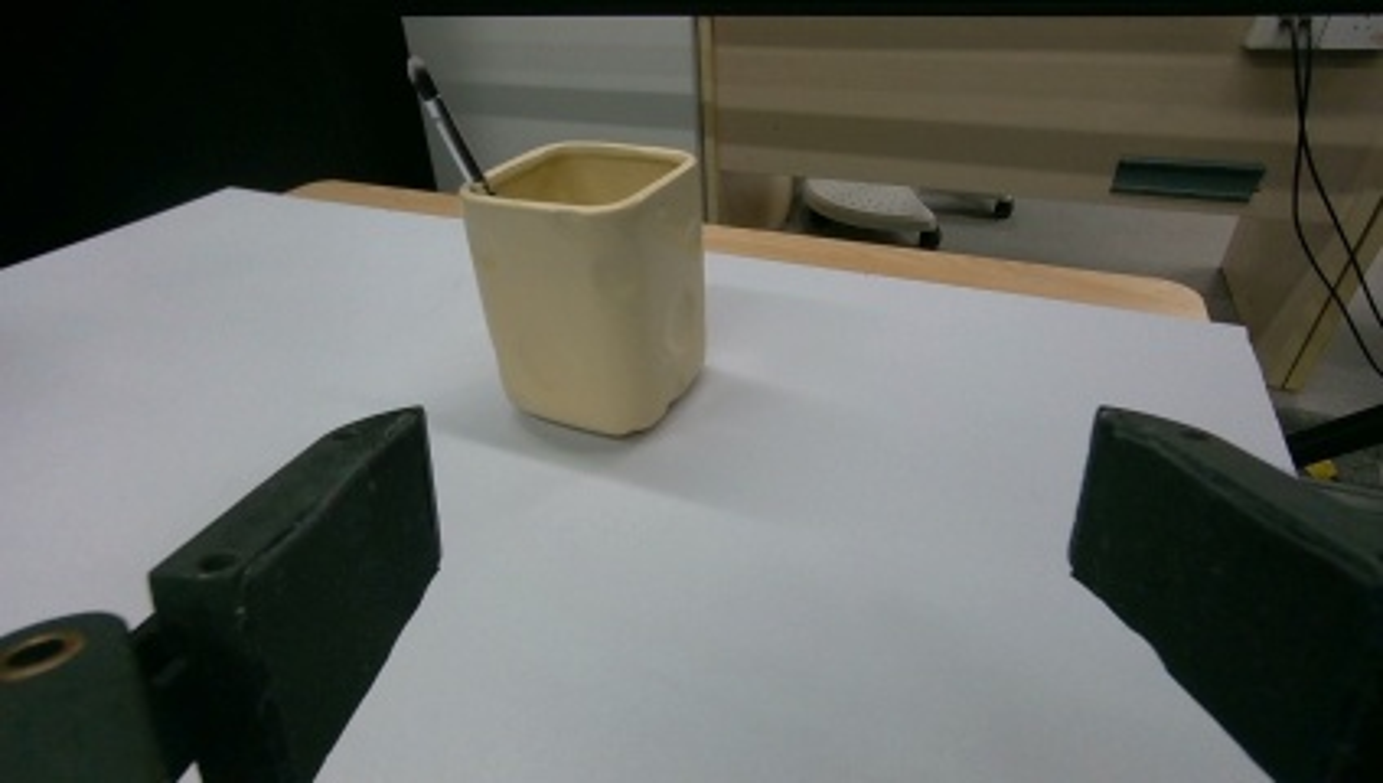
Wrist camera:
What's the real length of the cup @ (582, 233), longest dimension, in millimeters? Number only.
135
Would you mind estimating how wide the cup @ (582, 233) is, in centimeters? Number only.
9.6
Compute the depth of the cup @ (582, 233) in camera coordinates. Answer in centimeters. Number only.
25.9
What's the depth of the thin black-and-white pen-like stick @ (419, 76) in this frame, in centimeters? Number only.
26.2
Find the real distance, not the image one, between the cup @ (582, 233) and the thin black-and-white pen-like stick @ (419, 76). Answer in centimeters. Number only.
8.6
